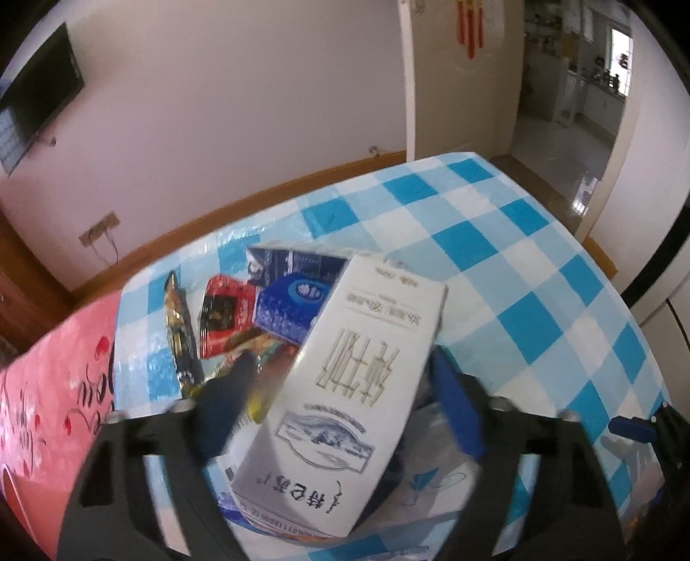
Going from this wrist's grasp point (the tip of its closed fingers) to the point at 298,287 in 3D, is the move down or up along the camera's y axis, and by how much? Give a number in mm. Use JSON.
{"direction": "up", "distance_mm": 31}

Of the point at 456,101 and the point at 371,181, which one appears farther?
the point at 456,101

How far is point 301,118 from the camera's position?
107.9 cm

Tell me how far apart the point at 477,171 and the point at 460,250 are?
17.5 centimetres

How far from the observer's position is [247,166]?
46.48 inches

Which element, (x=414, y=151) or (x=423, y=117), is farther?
(x=414, y=151)

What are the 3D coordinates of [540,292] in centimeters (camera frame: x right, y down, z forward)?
(20.3, 1.0, 21.5)

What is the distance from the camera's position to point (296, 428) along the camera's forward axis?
9.2cm

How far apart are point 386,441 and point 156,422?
0.274 feet

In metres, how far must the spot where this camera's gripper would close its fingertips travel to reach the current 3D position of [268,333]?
0.07

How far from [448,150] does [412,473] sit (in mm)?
1285

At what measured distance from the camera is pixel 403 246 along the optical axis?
0.885 feet

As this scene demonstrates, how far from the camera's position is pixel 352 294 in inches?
5.01

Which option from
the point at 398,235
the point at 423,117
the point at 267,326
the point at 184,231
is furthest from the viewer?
the point at 184,231

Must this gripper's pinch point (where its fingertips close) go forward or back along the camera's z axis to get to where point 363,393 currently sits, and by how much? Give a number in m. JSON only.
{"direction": "back", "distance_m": 0.031}

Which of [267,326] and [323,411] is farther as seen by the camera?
[267,326]

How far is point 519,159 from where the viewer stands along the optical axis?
147.7 centimetres

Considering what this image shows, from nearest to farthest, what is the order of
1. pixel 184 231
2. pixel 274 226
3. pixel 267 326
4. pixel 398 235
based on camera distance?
pixel 267 326, pixel 398 235, pixel 274 226, pixel 184 231

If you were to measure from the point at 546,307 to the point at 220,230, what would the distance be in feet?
1.30

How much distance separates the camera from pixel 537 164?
1466mm

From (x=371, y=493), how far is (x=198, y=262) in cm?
30.9

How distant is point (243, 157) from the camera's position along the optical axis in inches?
44.74

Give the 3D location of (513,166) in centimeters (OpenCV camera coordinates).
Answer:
(116.9, -78.3, 139.6)

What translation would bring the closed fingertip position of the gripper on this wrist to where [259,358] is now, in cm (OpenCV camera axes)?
(-5.0, 1.2, 2.2)

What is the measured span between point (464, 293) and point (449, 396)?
163 mm

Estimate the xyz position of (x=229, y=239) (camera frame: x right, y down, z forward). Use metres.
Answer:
(-0.142, -0.054, 0.311)

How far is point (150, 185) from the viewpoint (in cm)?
101.8
